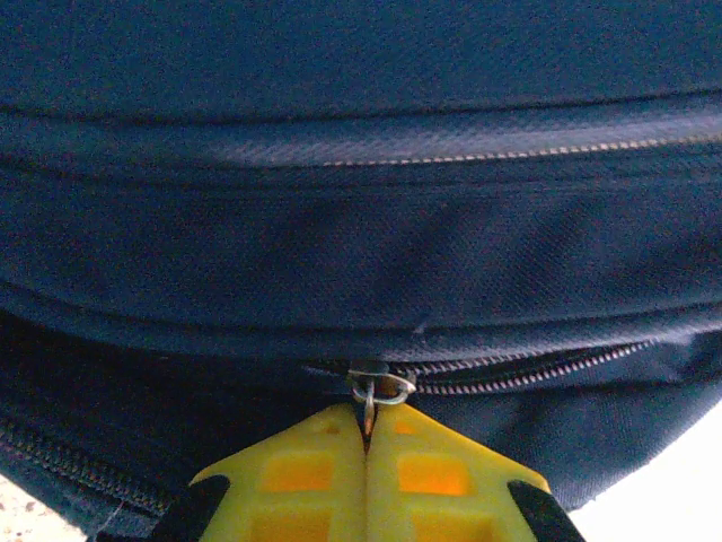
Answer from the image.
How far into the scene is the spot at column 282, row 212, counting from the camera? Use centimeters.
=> Around 8 cm
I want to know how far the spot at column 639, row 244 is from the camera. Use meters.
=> Around 0.08 m
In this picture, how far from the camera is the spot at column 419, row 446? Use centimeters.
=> Around 7 cm
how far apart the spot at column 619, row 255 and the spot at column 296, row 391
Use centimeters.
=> Around 7 cm
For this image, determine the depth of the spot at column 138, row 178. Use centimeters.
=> Around 8 cm
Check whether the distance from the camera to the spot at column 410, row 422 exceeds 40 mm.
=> Yes
